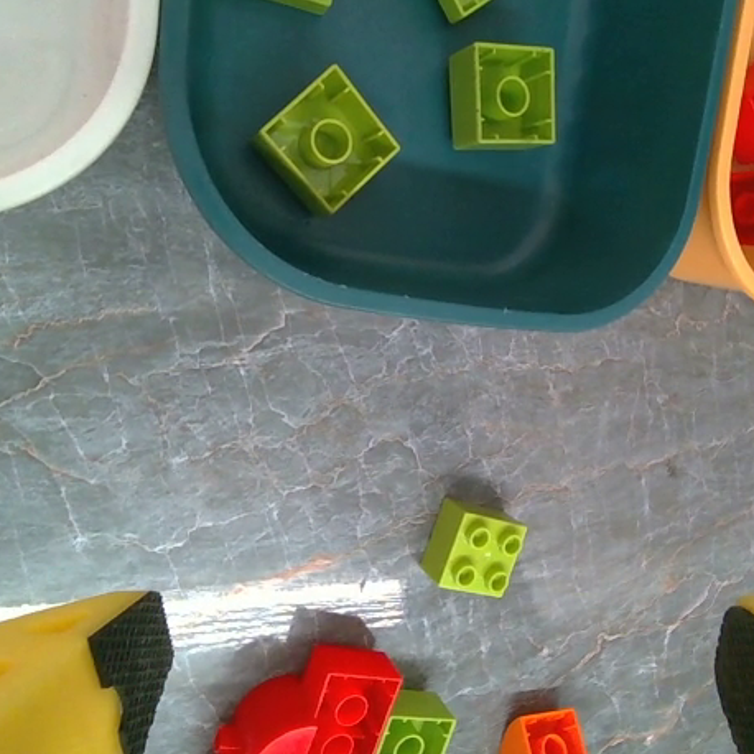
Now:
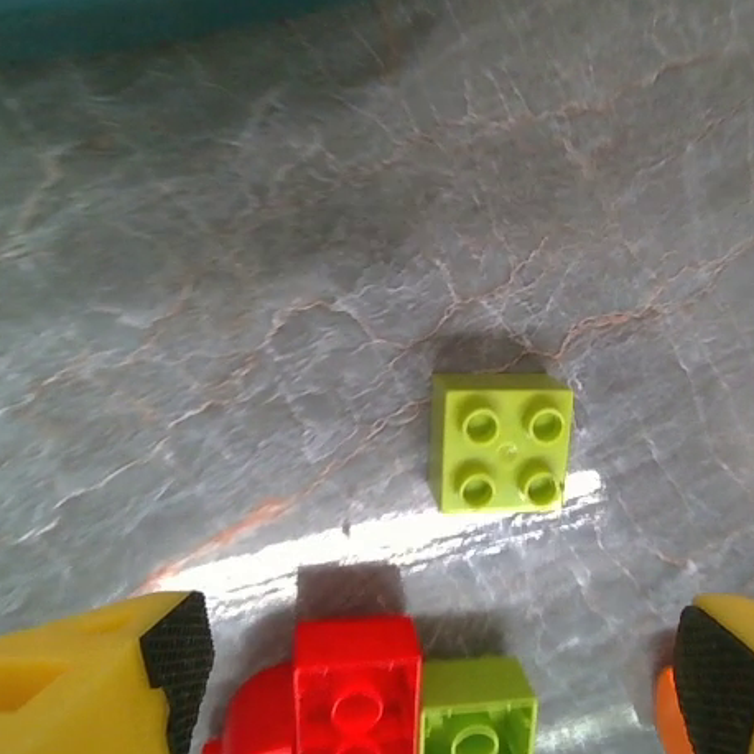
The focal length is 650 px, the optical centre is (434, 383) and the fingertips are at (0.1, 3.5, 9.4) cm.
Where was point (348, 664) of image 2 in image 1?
[358, 675]
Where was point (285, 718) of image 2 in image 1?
[302, 709]
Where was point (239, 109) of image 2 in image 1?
[396, 318]
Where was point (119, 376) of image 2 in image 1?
[267, 454]
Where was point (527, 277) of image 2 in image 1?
[510, 452]
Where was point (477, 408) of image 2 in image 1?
[480, 526]
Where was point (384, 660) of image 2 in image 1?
[380, 677]
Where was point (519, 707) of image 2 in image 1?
[443, 725]
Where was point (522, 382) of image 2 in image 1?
[498, 515]
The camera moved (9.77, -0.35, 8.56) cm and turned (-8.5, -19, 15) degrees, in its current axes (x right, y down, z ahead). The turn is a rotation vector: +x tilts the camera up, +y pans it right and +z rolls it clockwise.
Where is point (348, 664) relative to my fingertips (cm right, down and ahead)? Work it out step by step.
In image 1: (358, 675)
Lens distortion: small
Without the rotation = (358, 675) rotated by (8.5, 19, -15) degrees = (638, 555)
Shift in x = 638 − 348 = 290 px
Pixels from centre = 638 − 434 = 204 px
Depth = (focal length × move right − pixels from centre × move ahead) ÷ shift = (650 × 9.77 − 204 × 8.56) ÷ 290 = (6350.5 − 1746.24) ÷ 290 = 4604.26 ÷ 290 = 15.9 cm
Right of the camera = (x − centre x) × depth ÷ focal length = (348 − 434) × 15.9 ÷ 650 = -2.1 cm
Down from the camera = (y − centre y) × depth ÷ focal length = (664 − 383) × 15.9 ÷ 650 = 6.9 cm
From the fingertips = (right, down, depth) − fingertips = (-2.1, 6.9, 15.9) − (0.1, 3.5, 9.4) = (-2.2, 3.4, 6.5) cm
Is that point where the fingertips would close? no
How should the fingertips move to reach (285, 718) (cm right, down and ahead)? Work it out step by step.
In image 1: (302, 709)
Lens distortion: small
Without the rotation = (302, 709) rotated by (8.5, 19, -15) degrees = (591, 592)
Shift in x = 591 − 285 = 306 px
Pixels from centre = 591 − 434 = 157 px
Depth = (focal length × move right − pixels from centre × move ahead) ÷ shift = (650 × 9.77 − 157 × 8.56) ÷ 306 = (6350.5 − 1343.92) ÷ 306 = 5006.58 ÷ 306 = 16.4 cm
Right of the camera = (x − centre x) × depth ÷ focal length = (285 − 434) × 16.4 ÷ 650 = -3.8 cm
Down from the camera = (y − centre y) × depth ÷ focal length = (718 − 383) × 16.4 ÷ 650 = 8.5 cm
From the fingertips = (right, down, depth) − fingertips = (-3.8, 8.5, 16.4) − (0.1, 3.5, 9.4) = (-3.9, 5.0, 7.0) cm
Is that point where the fingertips would close? no
